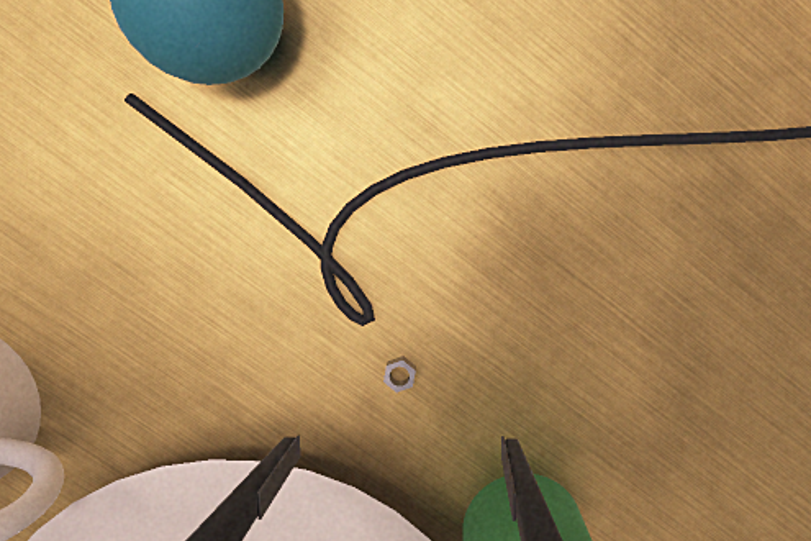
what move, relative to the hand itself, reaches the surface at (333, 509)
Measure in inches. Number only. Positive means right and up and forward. (-1.4, -2.3, +2.9)
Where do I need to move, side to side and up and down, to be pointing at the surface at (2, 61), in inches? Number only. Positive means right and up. (-6.6, +5.0)
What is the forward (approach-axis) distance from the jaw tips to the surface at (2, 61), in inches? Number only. 3.2
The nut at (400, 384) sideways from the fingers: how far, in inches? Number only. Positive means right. -0.3
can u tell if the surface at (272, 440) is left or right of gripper left
